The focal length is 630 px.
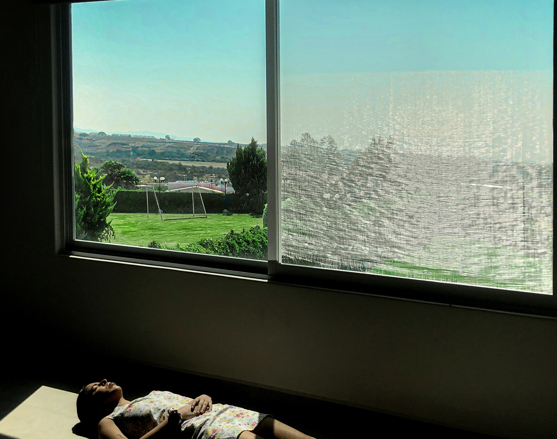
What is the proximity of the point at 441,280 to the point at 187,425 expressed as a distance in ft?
4.39

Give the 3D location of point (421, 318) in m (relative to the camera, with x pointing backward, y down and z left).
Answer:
(-2.94, 0.46, -0.67)

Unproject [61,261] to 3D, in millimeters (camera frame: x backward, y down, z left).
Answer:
(-4051, 271, 1397)

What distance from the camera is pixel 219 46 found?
3582 millimetres

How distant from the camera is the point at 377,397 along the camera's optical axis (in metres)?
3.06

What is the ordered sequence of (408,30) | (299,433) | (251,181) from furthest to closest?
(251,181)
(408,30)
(299,433)

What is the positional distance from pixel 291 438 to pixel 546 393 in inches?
44.2

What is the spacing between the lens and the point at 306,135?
3.28 m

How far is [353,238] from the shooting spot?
3.19m

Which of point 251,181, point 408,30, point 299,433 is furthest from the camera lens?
point 251,181

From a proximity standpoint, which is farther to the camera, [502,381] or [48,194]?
[48,194]

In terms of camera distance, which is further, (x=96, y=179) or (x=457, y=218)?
(x=96, y=179)

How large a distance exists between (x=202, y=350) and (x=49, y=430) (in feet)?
3.01

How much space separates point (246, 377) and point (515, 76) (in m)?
2.02

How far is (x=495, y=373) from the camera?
2.79m

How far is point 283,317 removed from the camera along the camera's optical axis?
3297mm

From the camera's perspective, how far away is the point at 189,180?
3.76 m

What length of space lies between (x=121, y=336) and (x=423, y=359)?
1905 mm

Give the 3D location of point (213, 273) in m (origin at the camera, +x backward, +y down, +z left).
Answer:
(-3.56, 0.31, 0.37)

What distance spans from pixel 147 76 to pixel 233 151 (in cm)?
78

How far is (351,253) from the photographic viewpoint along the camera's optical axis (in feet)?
10.5

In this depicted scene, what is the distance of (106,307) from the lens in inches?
154

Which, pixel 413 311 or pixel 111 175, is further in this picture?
pixel 111 175
